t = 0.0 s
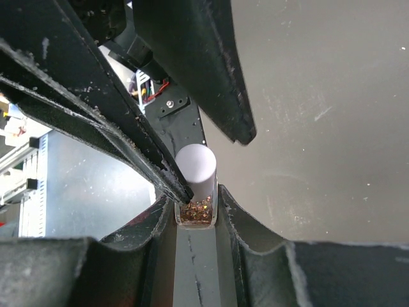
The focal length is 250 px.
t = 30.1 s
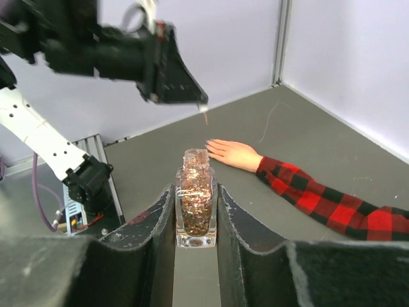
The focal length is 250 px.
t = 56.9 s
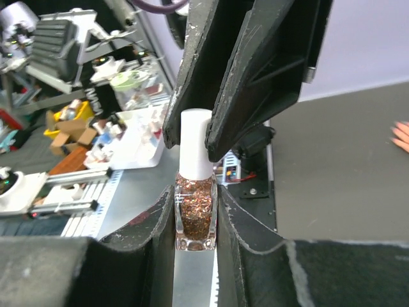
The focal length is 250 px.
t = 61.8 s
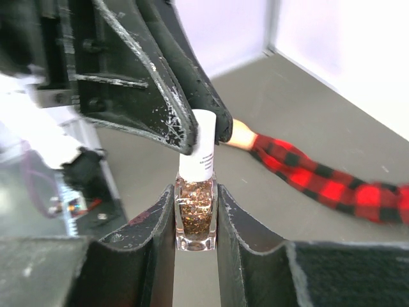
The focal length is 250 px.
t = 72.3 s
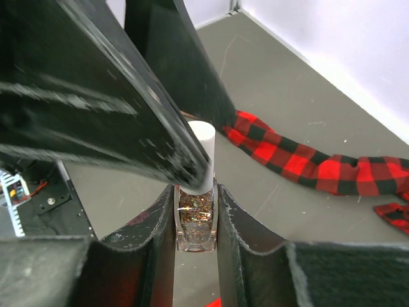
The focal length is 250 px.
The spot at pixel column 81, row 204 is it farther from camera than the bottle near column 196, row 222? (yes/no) Yes
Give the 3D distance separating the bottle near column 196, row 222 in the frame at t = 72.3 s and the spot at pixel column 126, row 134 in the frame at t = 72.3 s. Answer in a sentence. I get 5.3 centimeters.
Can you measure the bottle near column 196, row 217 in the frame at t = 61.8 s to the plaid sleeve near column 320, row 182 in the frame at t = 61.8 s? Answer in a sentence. They're about 51.0 centimeters apart.
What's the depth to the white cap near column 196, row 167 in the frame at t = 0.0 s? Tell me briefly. Depth: 9.1 centimeters.
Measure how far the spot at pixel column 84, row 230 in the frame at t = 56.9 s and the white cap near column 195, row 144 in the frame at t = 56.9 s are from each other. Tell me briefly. Estimated: 69.7 centimeters.
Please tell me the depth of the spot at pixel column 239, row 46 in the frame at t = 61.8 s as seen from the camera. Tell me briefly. Estimated at 92.8 centimeters.
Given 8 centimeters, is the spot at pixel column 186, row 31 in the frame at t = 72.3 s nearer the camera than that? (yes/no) No
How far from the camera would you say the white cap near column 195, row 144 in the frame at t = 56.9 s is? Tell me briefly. 11.2 centimeters, roughly.
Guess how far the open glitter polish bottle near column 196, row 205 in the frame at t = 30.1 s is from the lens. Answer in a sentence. Its depth is about 11.6 centimeters.
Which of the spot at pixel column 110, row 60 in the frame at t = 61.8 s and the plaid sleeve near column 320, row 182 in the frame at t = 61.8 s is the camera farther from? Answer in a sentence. I'd go with the plaid sleeve near column 320, row 182 in the frame at t = 61.8 s.
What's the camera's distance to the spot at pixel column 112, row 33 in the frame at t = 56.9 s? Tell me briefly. Depth: 74.4 centimeters.
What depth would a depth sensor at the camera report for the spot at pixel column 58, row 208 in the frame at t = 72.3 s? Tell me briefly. 51.4 centimeters or so.
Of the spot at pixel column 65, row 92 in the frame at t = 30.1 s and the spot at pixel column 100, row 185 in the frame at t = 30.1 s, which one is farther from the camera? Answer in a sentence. I think the spot at pixel column 65, row 92 in the frame at t = 30.1 s.
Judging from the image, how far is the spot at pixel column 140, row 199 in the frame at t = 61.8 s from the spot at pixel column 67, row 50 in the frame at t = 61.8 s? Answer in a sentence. They're about 52.0 centimeters apart.
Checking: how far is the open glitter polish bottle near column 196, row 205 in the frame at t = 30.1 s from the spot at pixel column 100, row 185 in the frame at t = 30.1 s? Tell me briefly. Best guess: 47.9 centimeters.
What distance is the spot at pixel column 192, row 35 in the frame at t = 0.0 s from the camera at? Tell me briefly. Roughly 8.4 centimeters.
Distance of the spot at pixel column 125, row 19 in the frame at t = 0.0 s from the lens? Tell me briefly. Roughly 11.4 centimeters.
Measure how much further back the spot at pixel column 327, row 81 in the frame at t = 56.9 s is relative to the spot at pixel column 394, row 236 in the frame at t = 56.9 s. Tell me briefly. About 32.8 centimeters.
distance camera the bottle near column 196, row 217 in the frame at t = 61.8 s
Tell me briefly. Somewhere near 12.0 centimeters.
